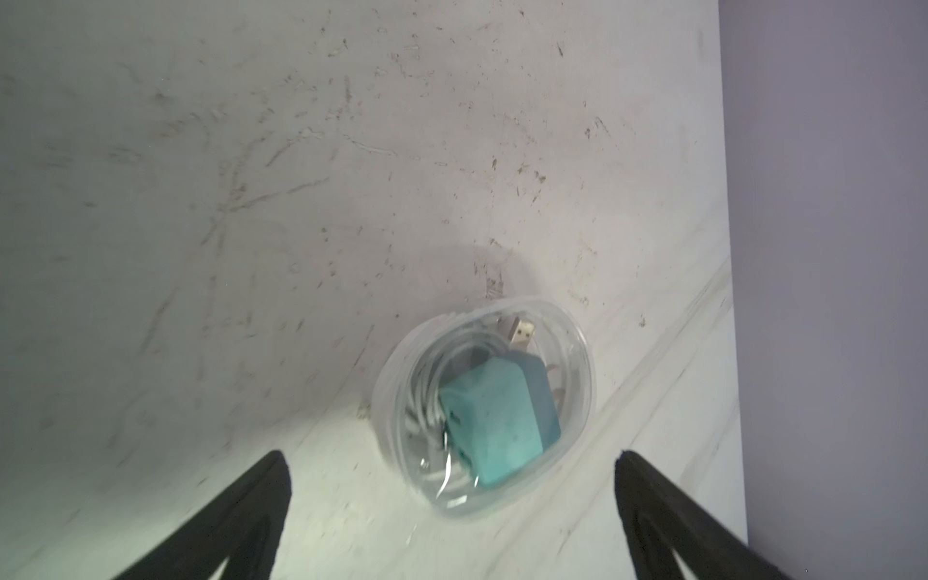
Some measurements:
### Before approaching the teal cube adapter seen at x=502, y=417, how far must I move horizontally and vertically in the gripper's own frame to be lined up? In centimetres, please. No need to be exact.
Right by 2 cm / down by 2 cm

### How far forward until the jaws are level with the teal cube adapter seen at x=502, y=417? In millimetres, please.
Around 39 mm

